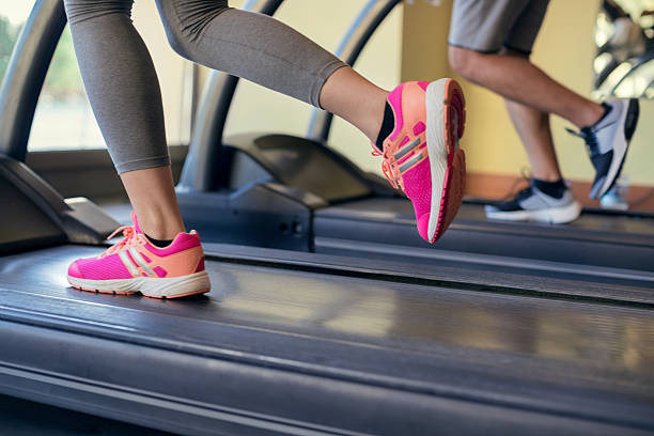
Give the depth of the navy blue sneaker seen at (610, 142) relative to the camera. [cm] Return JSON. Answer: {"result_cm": 266.8}
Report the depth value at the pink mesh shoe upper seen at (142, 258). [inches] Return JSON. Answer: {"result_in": 70.7}
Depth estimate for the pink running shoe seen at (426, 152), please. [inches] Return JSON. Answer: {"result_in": 66.0}
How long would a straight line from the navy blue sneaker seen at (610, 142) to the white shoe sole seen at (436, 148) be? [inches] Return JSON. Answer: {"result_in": 45.3}
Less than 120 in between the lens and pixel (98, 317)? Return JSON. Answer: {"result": true}
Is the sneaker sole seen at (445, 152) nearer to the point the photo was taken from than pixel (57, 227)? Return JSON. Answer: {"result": true}
